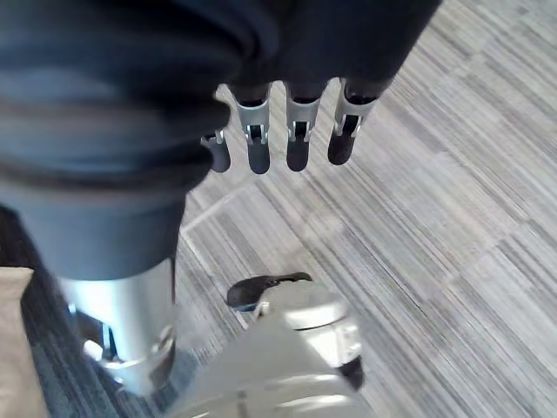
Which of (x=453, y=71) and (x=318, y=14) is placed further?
(x=453, y=71)

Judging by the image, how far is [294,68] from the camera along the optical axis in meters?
0.077

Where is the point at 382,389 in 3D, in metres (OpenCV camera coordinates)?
(0.222, 0.317, 0.523)

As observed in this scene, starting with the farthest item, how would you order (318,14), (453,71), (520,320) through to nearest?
(453,71) → (520,320) → (318,14)

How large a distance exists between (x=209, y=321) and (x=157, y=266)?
53.5 centimetres

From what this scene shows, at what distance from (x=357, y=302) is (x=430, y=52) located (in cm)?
59.0

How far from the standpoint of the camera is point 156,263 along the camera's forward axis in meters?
0.081

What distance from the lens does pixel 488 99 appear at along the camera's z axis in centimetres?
59.9

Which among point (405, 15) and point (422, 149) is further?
point (422, 149)

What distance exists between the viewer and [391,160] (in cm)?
60.1

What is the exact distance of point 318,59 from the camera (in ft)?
0.249

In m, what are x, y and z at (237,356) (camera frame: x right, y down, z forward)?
(-0.025, 0.118, 0.242)

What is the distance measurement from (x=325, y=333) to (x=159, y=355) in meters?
0.205

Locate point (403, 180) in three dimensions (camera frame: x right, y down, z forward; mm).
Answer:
(296, -89, 590)

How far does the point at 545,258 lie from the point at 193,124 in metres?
0.734

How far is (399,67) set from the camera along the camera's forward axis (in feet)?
0.284

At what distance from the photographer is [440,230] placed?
56.3cm

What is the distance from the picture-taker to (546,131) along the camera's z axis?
0.571 m

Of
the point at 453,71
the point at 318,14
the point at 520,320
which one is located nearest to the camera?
the point at 318,14

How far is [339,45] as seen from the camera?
0.234ft

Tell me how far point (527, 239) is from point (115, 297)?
0.724m

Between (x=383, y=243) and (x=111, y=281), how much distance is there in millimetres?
572

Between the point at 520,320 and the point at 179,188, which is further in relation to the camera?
the point at 520,320
